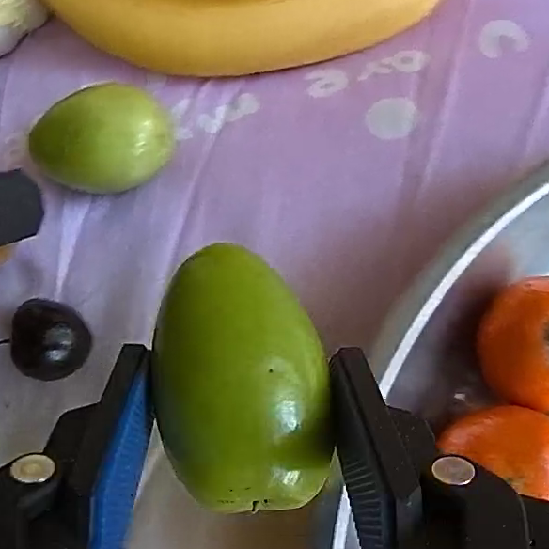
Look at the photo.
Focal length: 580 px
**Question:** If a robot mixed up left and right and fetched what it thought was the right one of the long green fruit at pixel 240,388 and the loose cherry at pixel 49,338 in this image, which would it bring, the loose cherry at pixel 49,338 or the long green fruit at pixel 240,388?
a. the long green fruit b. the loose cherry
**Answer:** b. the loose cherry

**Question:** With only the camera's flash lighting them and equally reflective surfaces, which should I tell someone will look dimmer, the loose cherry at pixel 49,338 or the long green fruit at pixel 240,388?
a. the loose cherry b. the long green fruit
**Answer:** a. the loose cherry

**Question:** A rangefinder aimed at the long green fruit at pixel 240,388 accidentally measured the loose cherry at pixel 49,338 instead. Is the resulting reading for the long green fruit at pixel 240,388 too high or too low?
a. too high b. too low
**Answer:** a. too high

